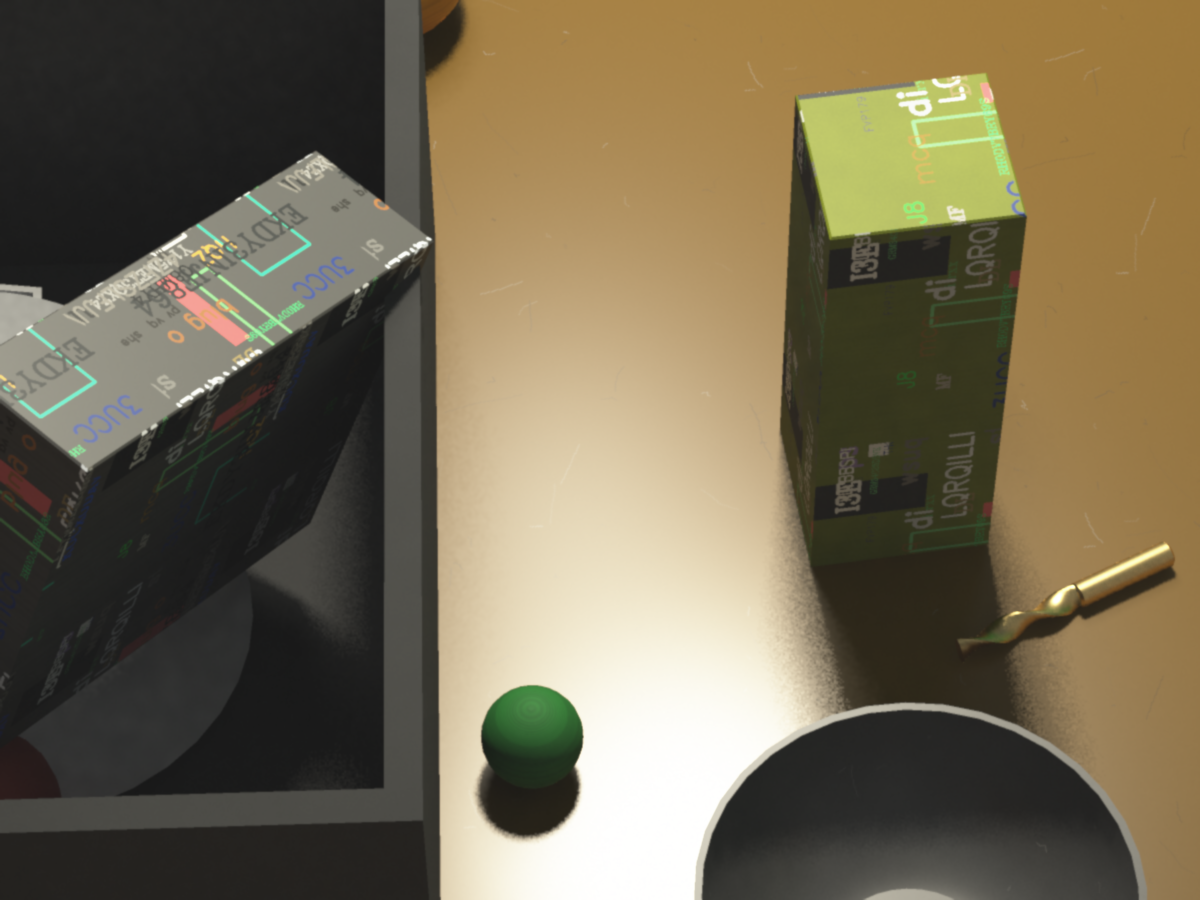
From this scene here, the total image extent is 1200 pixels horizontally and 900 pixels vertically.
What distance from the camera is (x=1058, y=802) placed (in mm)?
1530

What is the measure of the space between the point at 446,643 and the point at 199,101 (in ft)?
0.80

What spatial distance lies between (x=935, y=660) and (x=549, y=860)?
178mm

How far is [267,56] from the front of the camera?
1637 mm

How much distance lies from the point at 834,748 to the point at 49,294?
0.41 meters

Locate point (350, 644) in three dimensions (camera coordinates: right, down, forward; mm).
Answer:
(-99, 77, 1618)

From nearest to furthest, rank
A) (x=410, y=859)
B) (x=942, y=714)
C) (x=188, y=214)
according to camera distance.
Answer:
(x=410, y=859)
(x=942, y=714)
(x=188, y=214)

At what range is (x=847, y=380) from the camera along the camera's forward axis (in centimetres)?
154.6

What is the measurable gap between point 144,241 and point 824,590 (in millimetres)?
331

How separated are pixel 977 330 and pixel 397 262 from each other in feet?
0.72

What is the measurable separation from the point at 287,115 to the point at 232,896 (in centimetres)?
38.8

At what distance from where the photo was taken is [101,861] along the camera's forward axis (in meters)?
1.39

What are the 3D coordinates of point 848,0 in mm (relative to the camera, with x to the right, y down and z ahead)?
(112, -202, 1830)

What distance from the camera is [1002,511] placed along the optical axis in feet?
5.44

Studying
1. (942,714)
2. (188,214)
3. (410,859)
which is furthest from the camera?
(188,214)

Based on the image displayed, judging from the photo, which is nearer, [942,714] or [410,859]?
[410,859]

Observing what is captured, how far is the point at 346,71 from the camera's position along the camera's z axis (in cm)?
164.5

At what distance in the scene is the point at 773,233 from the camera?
1.75m

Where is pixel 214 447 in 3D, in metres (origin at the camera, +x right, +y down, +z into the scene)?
(-0.138, -0.001, 1.458)

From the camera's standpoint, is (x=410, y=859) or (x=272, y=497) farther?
(x=272, y=497)

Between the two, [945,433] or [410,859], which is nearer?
[410,859]

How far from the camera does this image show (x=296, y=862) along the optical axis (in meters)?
1.39

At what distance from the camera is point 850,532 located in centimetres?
162.7
